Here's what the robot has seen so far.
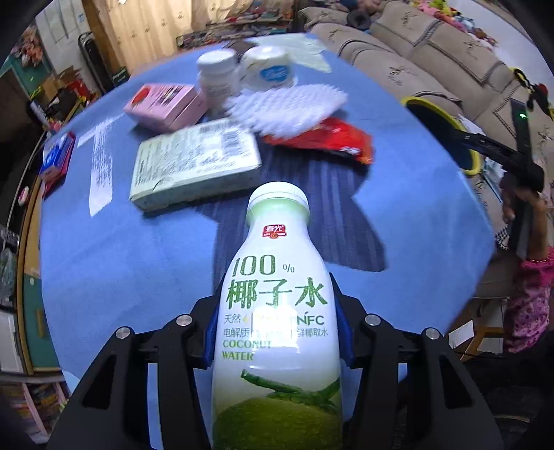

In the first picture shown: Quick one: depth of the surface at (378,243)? Estimated at 17.6 cm.
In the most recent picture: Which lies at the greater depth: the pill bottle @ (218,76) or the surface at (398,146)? Probably the surface at (398,146).
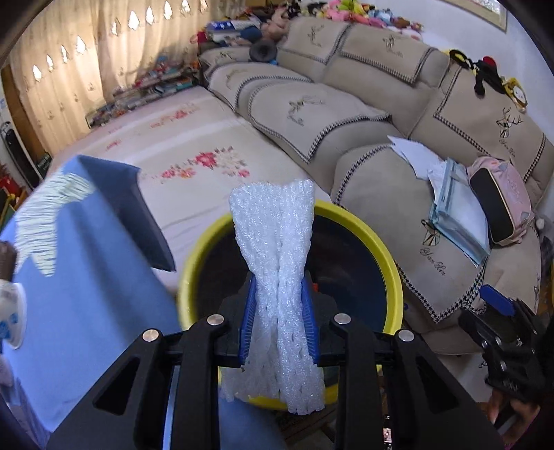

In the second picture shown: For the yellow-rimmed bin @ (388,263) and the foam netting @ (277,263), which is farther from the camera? The yellow-rimmed bin, I'd say.
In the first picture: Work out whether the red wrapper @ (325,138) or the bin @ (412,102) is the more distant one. The more distant is the bin.
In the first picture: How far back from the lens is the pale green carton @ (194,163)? 16.5 cm from the camera.
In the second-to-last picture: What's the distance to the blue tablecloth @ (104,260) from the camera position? Approximately 16.2 cm.
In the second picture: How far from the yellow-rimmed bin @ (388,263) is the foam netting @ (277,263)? Estimated: 16.0 cm.
